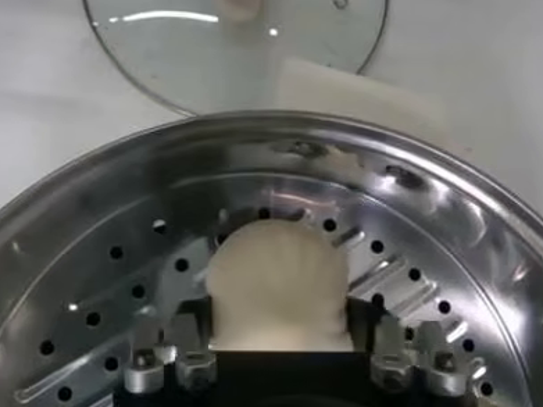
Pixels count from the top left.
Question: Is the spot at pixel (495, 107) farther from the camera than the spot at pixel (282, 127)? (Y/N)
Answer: Y

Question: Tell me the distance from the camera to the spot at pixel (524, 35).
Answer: 45.4 centimetres

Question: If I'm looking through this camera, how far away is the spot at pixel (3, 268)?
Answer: 20.4 centimetres

